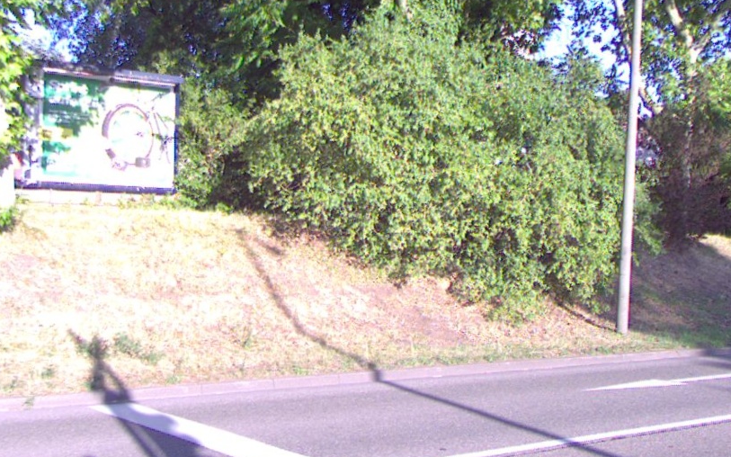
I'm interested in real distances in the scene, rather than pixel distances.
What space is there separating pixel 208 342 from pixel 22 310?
2.56 metres

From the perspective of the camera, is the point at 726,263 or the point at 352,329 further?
the point at 726,263

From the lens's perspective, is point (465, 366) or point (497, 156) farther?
point (497, 156)

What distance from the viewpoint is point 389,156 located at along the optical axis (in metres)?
16.9

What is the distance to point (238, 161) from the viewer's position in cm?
2344

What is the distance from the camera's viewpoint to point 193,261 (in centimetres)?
1570

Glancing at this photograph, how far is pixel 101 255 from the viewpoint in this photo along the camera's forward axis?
14434 mm

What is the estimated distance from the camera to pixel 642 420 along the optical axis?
900 centimetres

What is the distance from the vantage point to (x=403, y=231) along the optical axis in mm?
17293

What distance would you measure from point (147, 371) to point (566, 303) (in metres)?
11.6

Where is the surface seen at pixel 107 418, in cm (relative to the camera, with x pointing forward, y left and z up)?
(791, 237, -168)

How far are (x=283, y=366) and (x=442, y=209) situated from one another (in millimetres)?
6963

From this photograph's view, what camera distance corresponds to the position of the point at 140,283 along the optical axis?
1395 centimetres

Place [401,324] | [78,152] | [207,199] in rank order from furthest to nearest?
[207,199]
[78,152]
[401,324]

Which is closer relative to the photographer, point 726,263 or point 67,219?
point 67,219

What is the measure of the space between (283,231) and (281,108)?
348 cm

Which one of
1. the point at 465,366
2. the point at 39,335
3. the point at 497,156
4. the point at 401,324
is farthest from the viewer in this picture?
the point at 497,156

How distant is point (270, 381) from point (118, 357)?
182 centimetres

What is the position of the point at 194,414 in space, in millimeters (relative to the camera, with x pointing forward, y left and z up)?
(8260, 1618, -1695)

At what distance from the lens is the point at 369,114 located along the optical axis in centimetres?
1643

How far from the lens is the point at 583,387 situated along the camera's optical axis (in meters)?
11.2

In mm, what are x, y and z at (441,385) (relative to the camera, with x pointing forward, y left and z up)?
(10818, -890, -1814)

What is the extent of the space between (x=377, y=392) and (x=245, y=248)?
7424 millimetres
